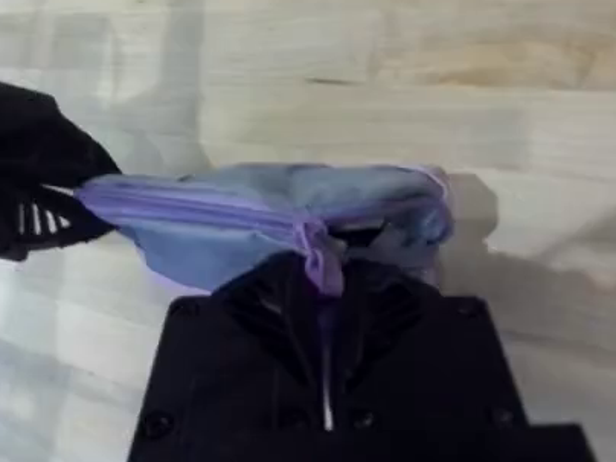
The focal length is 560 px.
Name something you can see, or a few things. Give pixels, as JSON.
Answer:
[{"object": "bag", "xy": [241, 214]}]

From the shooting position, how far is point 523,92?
30.3 centimetres

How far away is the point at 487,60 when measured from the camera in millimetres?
313

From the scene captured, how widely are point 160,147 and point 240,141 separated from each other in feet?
0.226

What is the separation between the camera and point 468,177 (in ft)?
1.032

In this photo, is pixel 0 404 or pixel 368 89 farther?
pixel 0 404

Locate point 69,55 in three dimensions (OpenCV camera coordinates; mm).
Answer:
(-195, -144, 459)

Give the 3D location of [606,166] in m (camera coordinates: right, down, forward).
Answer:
(0.155, -0.033, 0.284)

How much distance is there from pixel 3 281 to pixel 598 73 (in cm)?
47.0

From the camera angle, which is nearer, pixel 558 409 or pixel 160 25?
pixel 558 409

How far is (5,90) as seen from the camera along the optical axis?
303mm

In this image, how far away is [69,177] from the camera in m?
0.313

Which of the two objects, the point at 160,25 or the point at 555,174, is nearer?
the point at 555,174

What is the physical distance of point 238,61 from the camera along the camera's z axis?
38.7cm

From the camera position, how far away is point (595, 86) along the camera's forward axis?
0.288 m

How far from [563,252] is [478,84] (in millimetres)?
105

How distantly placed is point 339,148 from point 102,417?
269mm

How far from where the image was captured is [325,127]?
355mm
